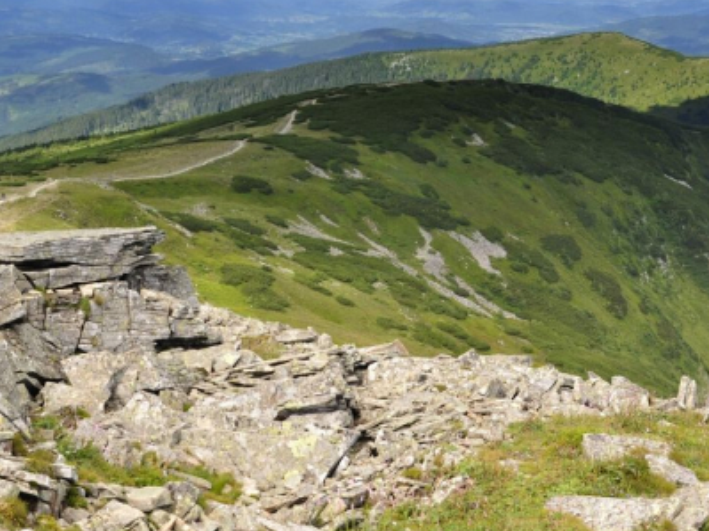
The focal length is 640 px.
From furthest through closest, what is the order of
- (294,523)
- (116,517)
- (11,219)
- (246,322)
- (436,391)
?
(11,219) → (246,322) → (436,391) → (294,523) → (116,517)

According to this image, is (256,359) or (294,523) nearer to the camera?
(294,523)

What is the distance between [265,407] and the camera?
26.2 m

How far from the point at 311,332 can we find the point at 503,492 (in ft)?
60.7

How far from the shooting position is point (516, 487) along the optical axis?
776 inches

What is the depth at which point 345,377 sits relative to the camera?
101 feet

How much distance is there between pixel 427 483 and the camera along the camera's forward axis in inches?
819

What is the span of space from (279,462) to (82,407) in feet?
23.3

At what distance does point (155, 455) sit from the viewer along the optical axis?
67.8 ft

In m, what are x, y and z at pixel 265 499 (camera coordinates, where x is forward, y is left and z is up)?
(20.43, 2.69, -7.16)

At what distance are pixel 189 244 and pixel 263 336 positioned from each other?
4829cm

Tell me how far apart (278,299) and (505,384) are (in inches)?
1570

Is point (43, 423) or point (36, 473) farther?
point (43, 423)

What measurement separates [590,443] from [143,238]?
23399mm

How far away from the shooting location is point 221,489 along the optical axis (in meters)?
20.4

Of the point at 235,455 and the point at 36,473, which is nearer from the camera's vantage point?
the point at 36,473

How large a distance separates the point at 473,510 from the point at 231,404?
433 inches

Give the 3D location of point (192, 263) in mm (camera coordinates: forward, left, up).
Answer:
(73493, 18131, 262)

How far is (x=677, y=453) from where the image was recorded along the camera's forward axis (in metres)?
21.6

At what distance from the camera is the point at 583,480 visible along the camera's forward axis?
20021mm

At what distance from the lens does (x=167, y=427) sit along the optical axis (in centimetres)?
2305

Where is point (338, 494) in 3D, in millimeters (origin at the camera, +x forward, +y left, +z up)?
(20417, 456, -7031)

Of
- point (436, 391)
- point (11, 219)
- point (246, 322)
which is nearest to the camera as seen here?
point (436, 391)
